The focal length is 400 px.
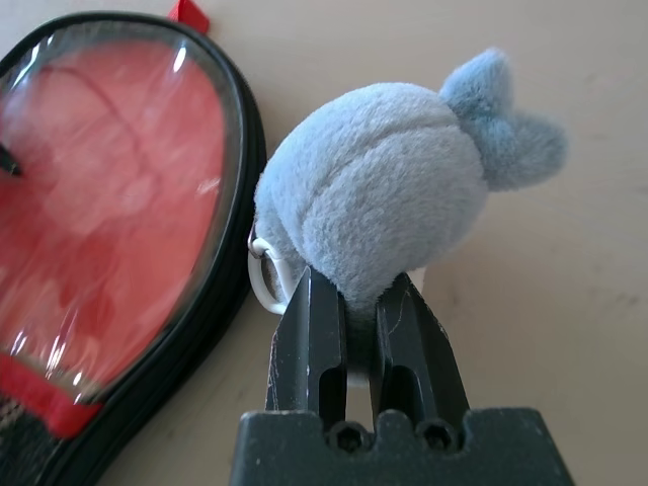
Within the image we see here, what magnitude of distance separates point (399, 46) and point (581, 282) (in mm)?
128

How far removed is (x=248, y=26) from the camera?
206 millimetres

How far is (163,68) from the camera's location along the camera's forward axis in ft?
0.606

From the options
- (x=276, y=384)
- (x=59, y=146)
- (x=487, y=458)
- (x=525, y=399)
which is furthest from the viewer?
(x=59, y=146)

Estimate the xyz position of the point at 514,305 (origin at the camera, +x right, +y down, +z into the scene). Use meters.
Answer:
(0.071, 0.023, 0.144)

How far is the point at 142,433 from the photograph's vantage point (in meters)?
0.155

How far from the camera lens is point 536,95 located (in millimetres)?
165

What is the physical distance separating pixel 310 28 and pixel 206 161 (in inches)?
3.65

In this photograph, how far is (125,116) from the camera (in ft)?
0.600

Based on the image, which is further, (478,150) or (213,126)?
(213,126)

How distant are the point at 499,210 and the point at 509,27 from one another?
0.285 feet

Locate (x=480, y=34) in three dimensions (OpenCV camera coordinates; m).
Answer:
(0.073, -0.094, 0.178)

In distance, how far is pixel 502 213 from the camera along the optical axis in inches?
6.06

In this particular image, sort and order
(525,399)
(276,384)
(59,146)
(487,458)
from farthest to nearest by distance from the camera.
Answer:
(59,146) > (525,399) > (276,384) > (487,458)

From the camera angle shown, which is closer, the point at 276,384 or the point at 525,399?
the point at 276,384

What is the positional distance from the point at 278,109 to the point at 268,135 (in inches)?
0.56

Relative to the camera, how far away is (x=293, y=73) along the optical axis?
192 millimetres

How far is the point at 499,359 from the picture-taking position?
14.0cm

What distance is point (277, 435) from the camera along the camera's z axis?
0.058 meters

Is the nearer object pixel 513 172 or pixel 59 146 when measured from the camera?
pixel 513 172

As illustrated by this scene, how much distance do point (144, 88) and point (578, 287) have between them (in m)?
0.200

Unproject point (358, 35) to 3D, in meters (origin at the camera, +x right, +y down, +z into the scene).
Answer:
(0.019, -0.100, 0.191)

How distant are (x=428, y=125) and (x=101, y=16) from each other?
18.7 centimetres
